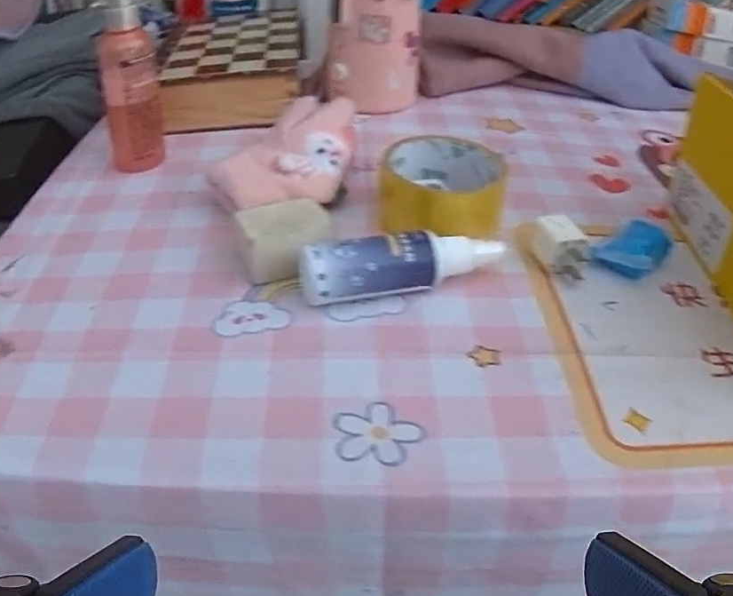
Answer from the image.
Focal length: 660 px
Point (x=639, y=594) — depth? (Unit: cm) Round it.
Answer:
10 centimetres.
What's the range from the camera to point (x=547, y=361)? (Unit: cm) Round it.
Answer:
33 centimetres.
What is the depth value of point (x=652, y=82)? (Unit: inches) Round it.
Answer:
27 inches.
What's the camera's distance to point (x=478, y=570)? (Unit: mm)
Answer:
292 millimetres.
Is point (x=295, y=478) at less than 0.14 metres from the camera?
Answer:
No.
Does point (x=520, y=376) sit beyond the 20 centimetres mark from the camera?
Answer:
Yes.
